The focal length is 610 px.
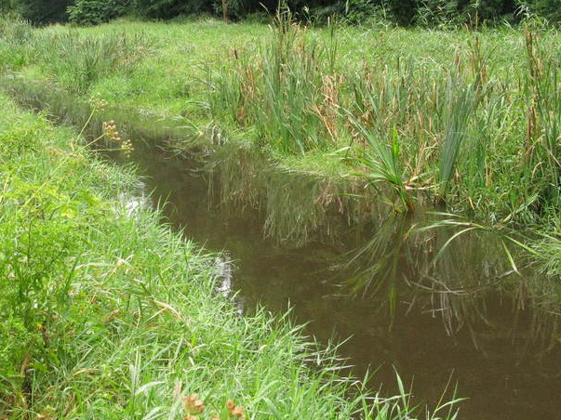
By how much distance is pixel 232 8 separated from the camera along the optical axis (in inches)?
982

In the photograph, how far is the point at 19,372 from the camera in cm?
209

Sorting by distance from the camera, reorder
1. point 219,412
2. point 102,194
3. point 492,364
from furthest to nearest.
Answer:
point 102,194, point 492,364, point 219,412

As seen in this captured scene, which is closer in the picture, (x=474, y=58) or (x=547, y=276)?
(x=547, y=276)

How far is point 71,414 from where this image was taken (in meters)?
1.99

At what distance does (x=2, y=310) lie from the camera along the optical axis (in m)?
2.08

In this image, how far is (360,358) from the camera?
3.17 m

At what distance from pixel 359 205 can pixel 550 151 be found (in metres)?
1.65

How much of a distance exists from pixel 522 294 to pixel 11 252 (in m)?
3.14

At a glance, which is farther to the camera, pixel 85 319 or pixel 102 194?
pixel 102 194

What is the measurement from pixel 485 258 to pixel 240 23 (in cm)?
1836

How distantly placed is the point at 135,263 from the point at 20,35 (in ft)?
63.6

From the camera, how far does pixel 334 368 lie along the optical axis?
291 cm

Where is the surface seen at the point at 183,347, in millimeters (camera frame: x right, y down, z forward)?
(-426, 601, 2702)

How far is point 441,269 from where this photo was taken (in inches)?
173

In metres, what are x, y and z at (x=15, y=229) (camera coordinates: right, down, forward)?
(-0.94, 0.07, 2.09)

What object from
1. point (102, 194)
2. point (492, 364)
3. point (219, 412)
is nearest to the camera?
point (219, 412)

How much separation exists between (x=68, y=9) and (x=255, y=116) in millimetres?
30278

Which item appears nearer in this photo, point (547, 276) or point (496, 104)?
point (547, 276)

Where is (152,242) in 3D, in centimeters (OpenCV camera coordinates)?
(-84, 22, 398)

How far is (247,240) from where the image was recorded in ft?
15.8

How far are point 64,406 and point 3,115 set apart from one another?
671 cm

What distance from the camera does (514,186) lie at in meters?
4.94
